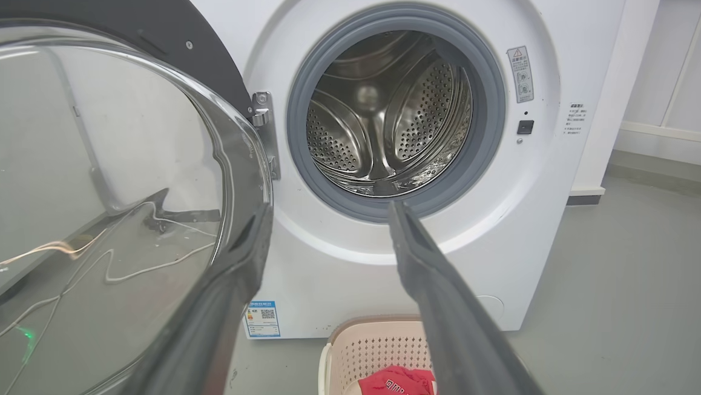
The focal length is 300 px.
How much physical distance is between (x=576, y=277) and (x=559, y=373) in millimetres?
360

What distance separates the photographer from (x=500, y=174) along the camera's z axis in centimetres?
52.4

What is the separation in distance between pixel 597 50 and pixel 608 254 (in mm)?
815

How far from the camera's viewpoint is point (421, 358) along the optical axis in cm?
60.2

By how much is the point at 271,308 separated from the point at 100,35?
543mm

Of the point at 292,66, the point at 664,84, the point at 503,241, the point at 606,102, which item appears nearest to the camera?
the point at 292,66

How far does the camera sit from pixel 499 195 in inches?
21.27

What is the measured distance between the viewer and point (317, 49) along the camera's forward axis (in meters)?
0.43

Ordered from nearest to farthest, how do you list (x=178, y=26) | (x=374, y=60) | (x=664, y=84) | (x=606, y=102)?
(x=178, y=26)
(x=374, y=60)
(x=606, y=102)
(x=664, y=84)

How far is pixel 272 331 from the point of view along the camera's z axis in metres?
0.66

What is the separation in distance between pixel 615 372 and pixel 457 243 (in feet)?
1.49

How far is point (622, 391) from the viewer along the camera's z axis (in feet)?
1.91

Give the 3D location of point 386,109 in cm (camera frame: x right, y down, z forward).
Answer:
(10.0, -24.7, 83.4)

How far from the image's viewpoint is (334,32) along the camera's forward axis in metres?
0.42

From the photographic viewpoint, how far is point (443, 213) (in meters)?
0.55

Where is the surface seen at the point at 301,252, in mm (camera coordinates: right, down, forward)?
(-93, 104, 558)

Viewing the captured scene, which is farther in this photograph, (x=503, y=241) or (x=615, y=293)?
(x=615, y=293)

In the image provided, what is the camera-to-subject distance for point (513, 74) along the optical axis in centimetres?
45.0

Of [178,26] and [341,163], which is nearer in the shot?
[178,26]

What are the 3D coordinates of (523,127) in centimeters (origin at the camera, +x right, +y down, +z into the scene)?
(27.9, -11.3, 48.7)

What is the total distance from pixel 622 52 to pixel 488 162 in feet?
3.02

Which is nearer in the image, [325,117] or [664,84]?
[325,117]

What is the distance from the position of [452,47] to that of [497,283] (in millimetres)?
455
